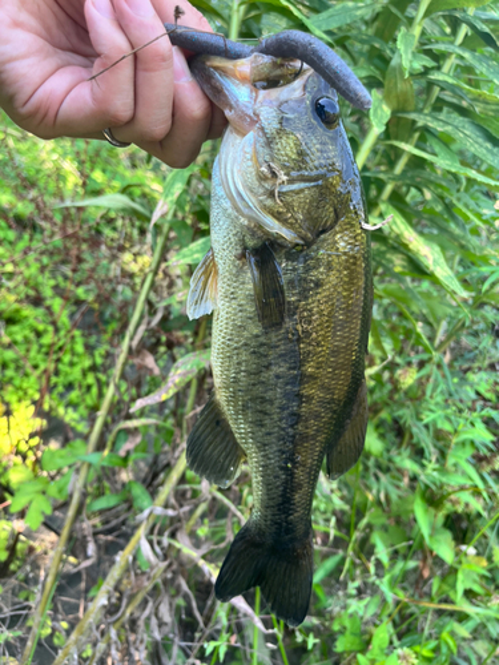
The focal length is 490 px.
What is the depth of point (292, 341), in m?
0.309
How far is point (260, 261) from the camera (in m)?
0.301
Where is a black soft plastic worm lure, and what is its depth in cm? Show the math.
Location: (280, 49)
Opposite edges: (165, 25), (367, 92)
Apparent size = √((367 − 165)² + (92 − 25)²) = 213 px
True size ≈ 10.0 cm
Distance from the camera = focal length × true size / apparent size = 490 × 10.0 / 213 = 23.0 cm
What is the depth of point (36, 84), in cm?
31.7
